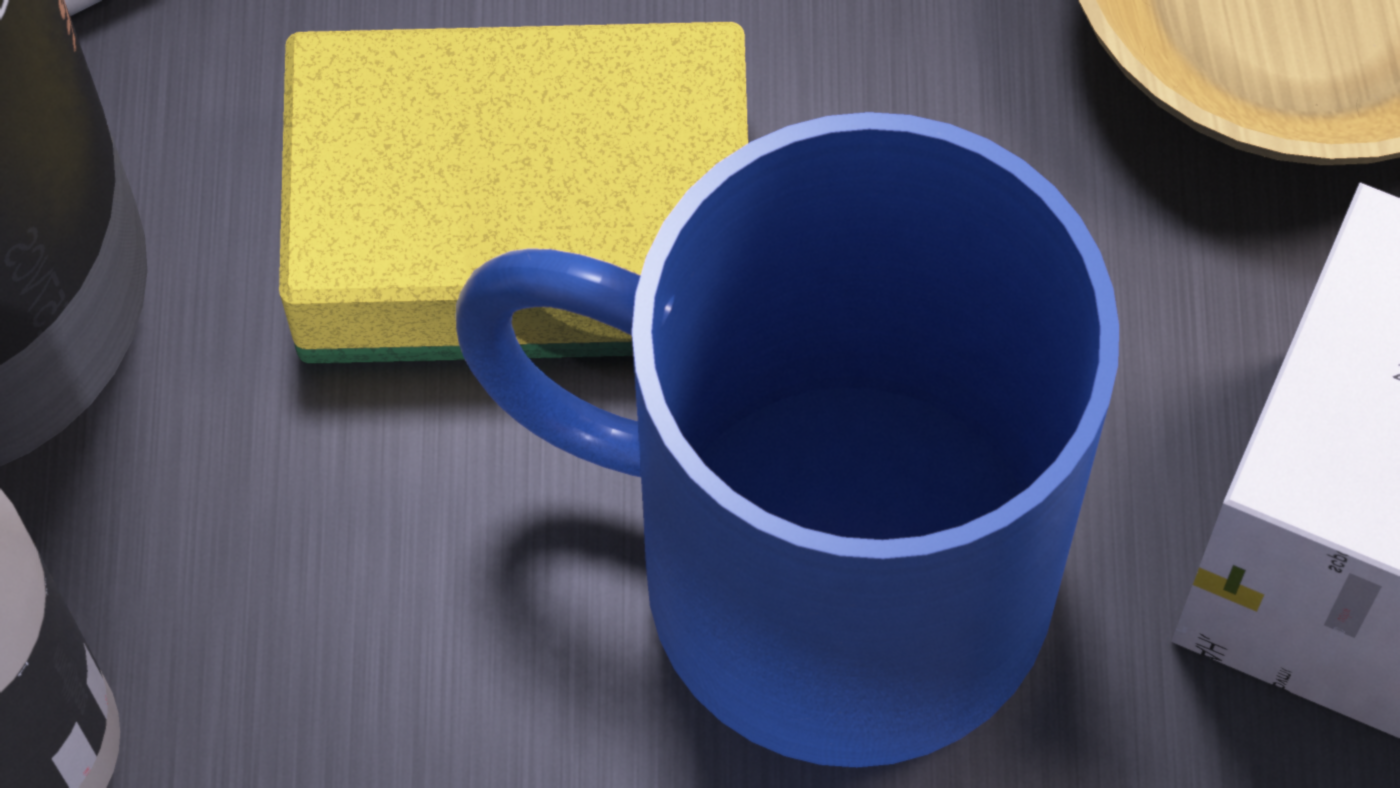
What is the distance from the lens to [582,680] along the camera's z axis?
2.140 feet

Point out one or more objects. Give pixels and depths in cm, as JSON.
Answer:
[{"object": "sponge", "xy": [486, 170], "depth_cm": 65.9}]

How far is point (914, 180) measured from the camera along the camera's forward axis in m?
0.585

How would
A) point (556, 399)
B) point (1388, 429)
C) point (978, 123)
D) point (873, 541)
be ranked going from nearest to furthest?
1. point (873, 541)
2. point (1388, 429)
3. point (556, 399)
4. point (978, 123)

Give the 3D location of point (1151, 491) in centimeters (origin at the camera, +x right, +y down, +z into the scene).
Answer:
(8.7, 1.9, 66.6)

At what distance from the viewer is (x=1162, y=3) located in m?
0.702

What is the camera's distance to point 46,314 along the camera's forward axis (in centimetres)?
63.3

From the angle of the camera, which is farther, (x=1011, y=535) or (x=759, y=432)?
(x=759, y=432)

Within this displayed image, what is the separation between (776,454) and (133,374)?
0.127m

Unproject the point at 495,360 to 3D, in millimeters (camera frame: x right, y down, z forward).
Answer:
(-36, -6, 615)

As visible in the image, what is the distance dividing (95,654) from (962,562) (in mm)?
190

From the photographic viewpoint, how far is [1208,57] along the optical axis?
2.290 ft

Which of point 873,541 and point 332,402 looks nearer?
point 873,541

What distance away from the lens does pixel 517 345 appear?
62.1 centimetres

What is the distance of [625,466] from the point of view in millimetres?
638

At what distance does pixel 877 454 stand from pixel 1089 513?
4.2 cm

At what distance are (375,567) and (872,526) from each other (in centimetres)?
9.5

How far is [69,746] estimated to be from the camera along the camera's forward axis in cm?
61.3
